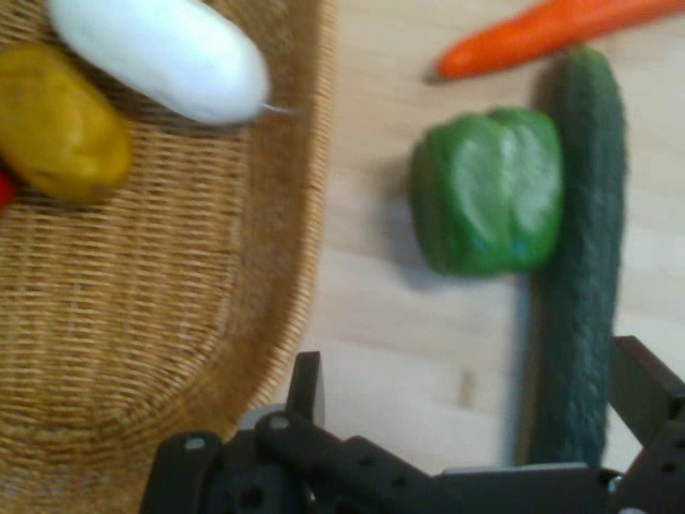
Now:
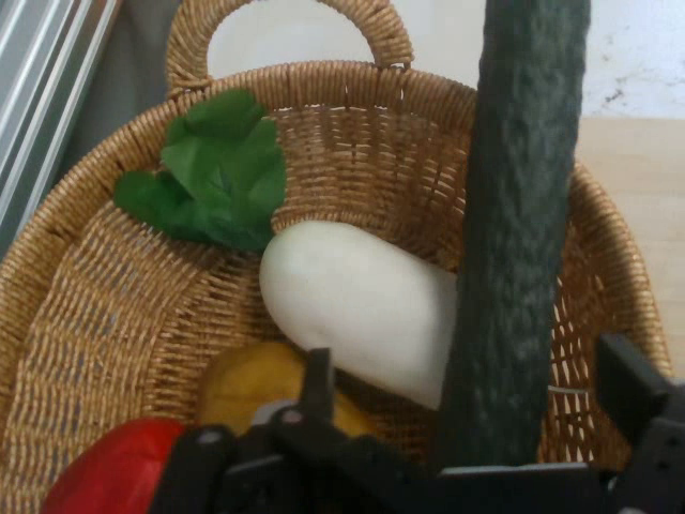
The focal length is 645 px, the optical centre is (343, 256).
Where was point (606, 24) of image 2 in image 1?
out of view
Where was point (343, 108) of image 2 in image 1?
out of view
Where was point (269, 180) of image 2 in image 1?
out of view
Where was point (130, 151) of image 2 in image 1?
out of view
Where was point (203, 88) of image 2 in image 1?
out of view
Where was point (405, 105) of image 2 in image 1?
out of view
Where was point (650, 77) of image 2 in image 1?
out of view
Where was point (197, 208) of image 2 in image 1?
out of view
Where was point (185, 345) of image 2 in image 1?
out of view
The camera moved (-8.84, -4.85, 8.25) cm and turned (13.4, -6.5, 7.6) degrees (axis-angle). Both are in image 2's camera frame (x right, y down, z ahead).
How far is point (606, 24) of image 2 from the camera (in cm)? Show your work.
Same point in image 1: out of view, so can't triangulate
Estimated depth ≈ 38.5 cm
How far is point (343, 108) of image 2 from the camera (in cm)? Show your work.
Same point in image 1: out of view, so can't triangulate
Estimated depth ≈ 31.6 cm
